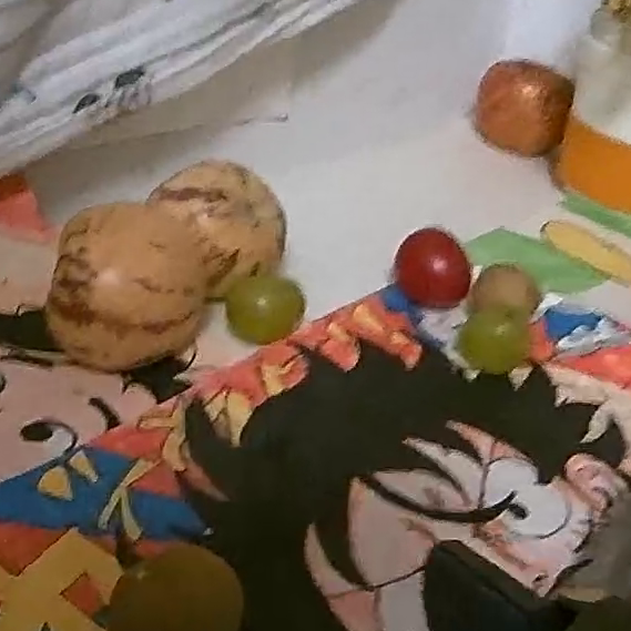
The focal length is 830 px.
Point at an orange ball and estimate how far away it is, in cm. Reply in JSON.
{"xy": [525, 108], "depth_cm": 47.7}
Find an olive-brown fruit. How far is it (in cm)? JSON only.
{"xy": [177, 607], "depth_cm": 17.3}
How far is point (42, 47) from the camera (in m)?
0.302
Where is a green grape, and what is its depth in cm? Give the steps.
Pixel: (264, 307)
Edges: (227, 323), (302, 290)
Size in the image = √((302 - 227)² + (323 - 290)²) = 82 px
True size ≈ 2.9 cm
Distance from the camera = focal length × true size / size in the image = 830 × 2.9 / 82 = 29.4 cm
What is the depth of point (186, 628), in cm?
17.2
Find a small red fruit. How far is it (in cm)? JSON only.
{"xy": [433, 266], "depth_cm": 31.7}
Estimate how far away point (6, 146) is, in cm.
30.9
